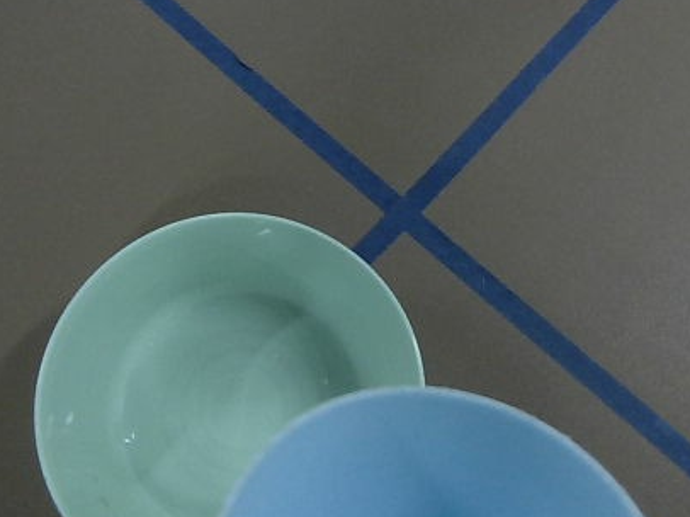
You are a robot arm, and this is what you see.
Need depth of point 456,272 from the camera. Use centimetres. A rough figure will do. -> 31 centimetres or so.
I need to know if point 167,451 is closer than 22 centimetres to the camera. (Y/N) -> N
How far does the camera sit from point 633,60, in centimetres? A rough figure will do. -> The camera is 34 centimetres from point 633,60.
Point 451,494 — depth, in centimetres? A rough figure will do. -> The depth is 18 centimetres.
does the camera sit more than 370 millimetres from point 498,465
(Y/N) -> N
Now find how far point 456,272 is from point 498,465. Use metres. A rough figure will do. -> I'd say 0.14 metres.
